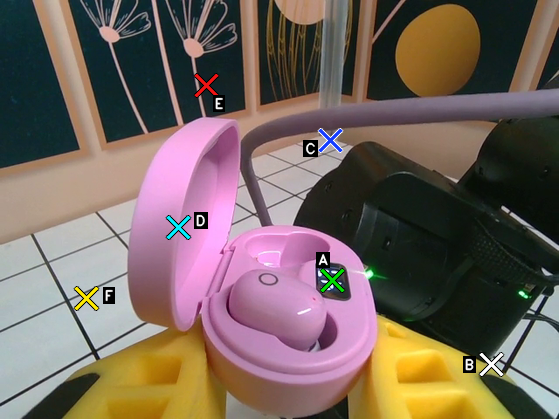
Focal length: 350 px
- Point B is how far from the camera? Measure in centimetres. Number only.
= 34
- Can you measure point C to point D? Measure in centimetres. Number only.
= 90
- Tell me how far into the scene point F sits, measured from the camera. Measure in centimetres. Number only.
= 43
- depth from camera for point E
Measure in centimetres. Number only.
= 68
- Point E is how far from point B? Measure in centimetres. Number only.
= 63
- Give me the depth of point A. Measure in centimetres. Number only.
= 9
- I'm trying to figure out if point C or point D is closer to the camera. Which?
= point D
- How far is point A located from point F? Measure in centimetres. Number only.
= 43
